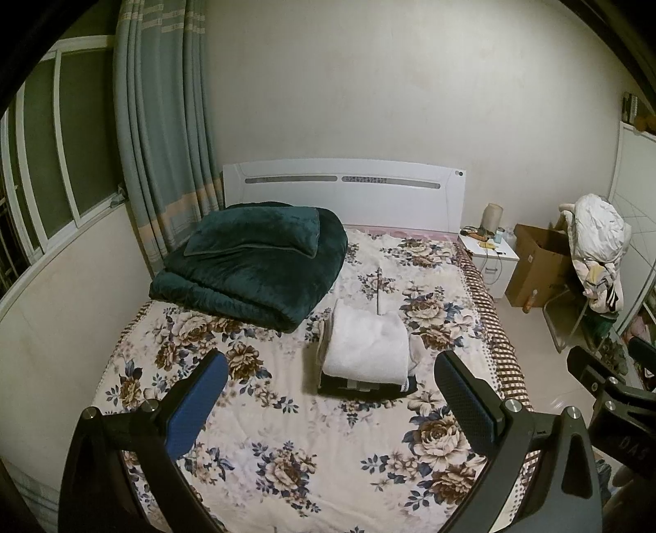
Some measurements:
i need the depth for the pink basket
I can't answer that: there isn't a pink basket in the photo.
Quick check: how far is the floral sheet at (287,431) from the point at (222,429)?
roughly 21 cm
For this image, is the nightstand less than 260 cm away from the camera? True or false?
true
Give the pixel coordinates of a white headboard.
(345,189)
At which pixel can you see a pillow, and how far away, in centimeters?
(254,258), 109 cm
